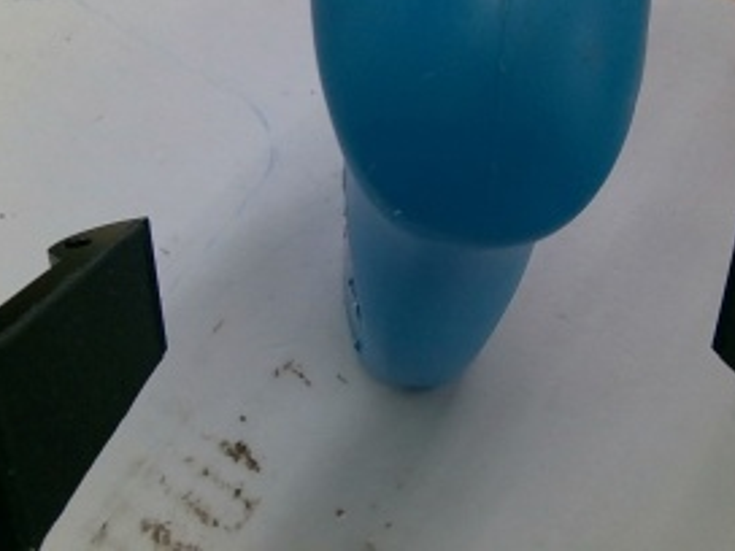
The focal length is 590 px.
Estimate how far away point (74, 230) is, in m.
0.239
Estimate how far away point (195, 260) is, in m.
0.235
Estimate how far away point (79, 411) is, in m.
0.074
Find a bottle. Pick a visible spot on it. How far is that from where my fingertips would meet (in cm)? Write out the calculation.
Where the fingertips would meet: at (436, 265), depth ≈ 11.4 cm
Bottle: at (476, 117), depth ≈ 8.0 cm
Forward = object depth - fingertip depth = 8.0 - 11.4 = -3.4 cm
Right of the fingertips ≈ 0.3 cm
Down from the fingertips ≈ -2.2 cm
Straight-line distance = √(forward² + right² + down²) = √((-3.4)² + 0.3² + (-2.2)²) = 4.1 cm
